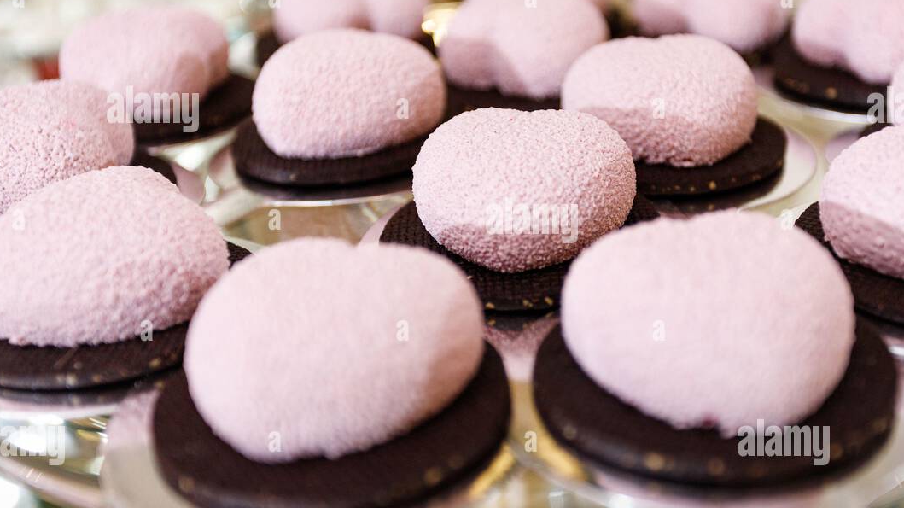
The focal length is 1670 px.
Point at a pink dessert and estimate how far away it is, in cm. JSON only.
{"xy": [331, 347], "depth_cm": 35.9}
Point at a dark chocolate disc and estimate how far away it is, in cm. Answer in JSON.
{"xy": [708, 449], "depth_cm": 36.1}
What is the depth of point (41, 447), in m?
0.39
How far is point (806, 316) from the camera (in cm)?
36.2
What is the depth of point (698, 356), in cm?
35.8
